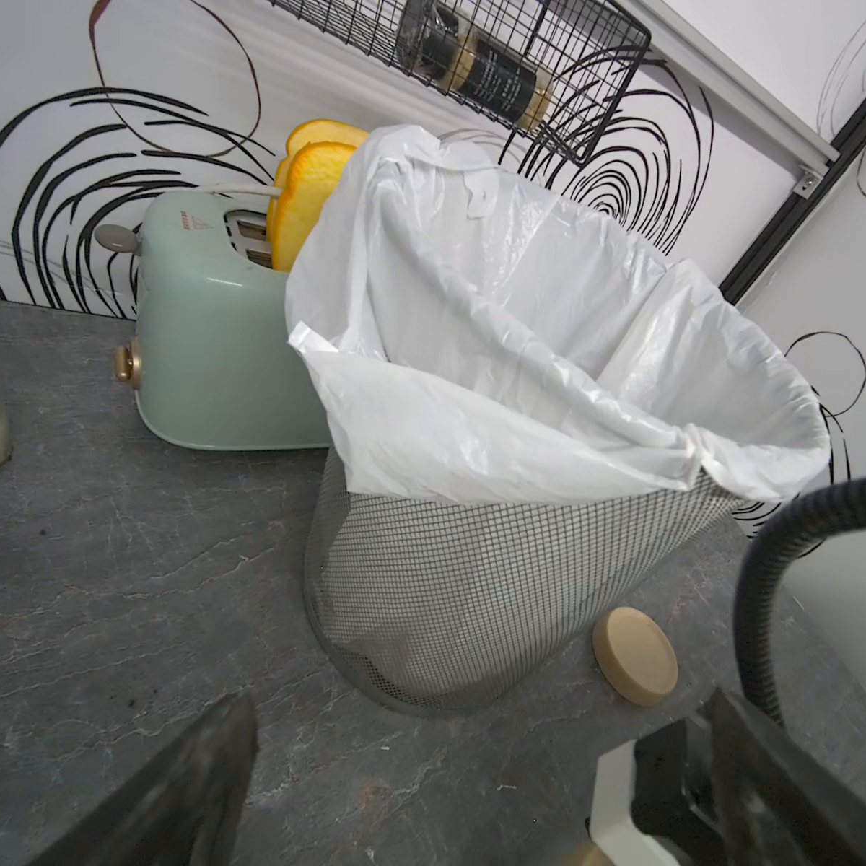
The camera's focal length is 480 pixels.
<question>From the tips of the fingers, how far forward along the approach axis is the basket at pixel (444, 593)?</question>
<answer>About 12.9 cm</answer>
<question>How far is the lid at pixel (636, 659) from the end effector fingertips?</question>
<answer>About 40.8 cm</answer>
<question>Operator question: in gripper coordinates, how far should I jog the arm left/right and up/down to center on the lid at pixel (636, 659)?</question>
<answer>Right: 15.0 cm, down: 28.6 cm</answer>
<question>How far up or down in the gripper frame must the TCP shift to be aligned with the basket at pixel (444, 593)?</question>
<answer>Down: 9.3 cm</answer>
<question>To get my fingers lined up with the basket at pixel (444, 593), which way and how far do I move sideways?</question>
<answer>Left: 1.6 cm</answer>
